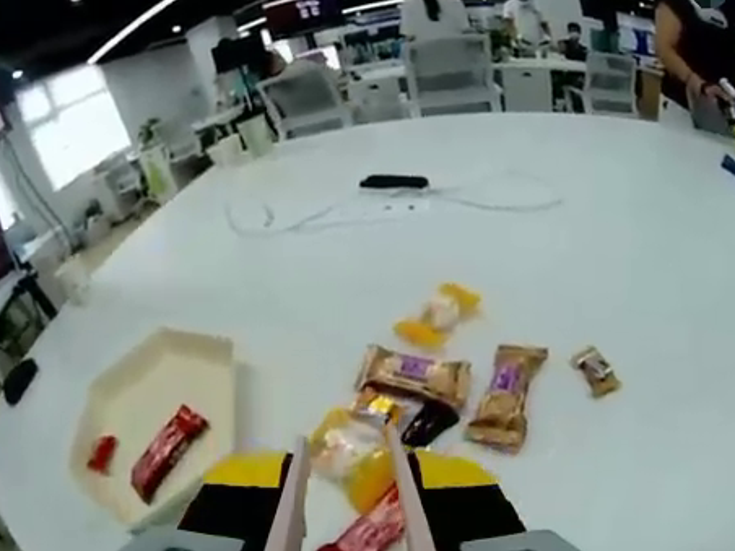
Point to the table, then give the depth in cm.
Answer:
(607,233), 34.7 cm

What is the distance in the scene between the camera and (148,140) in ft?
10.57

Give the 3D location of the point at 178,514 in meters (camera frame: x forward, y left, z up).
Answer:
(0.179, 0.138, -0.175)

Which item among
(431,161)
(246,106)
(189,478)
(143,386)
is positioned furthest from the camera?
(246,106)

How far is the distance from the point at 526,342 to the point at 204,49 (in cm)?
646.0

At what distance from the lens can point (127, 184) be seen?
11.549 ft

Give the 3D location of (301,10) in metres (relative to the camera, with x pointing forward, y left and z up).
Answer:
(2.074, 0.484, 2.098)

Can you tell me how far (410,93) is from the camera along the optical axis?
159.6cm

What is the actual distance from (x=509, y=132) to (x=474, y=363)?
0.64 metres

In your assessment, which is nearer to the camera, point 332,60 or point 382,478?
point 382,478

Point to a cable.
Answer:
[313,216]

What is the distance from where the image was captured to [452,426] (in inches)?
8.55

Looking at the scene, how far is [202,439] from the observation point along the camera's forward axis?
23.7cm

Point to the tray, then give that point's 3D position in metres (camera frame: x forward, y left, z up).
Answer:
[210,373], at (0.295, 0.150, -0.092)

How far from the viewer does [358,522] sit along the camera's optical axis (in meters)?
0.17

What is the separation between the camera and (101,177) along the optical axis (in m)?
3.34

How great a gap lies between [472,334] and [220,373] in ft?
0.76

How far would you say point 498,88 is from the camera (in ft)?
5.08

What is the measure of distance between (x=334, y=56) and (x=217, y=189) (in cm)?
226.9

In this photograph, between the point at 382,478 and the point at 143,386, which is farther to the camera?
the point at 143,386
